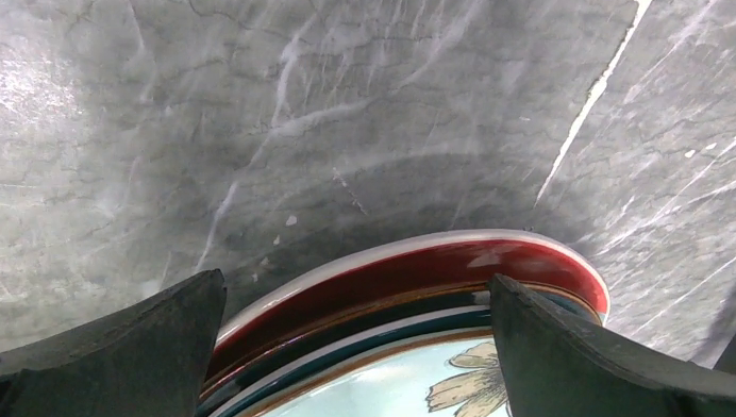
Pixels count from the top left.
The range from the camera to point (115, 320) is 9.8 cm.
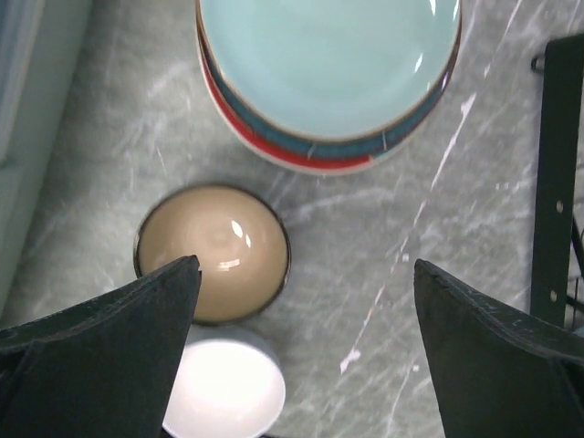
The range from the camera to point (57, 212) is 36.6 cm.
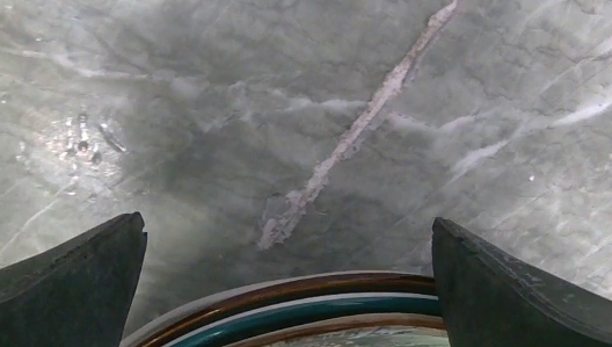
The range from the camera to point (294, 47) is 15.1 cm.
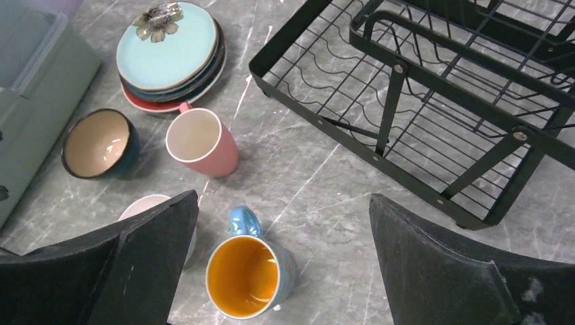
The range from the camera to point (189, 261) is 44.7 cm.
